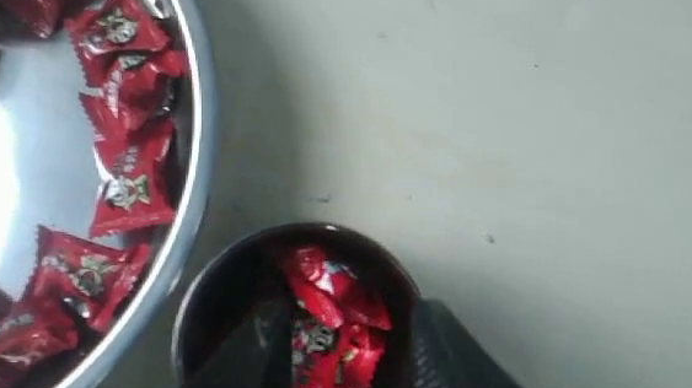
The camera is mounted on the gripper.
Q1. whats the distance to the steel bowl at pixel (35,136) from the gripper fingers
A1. The fingertips are 16.8 centimetres from the steel bowl at pixel (35,136).

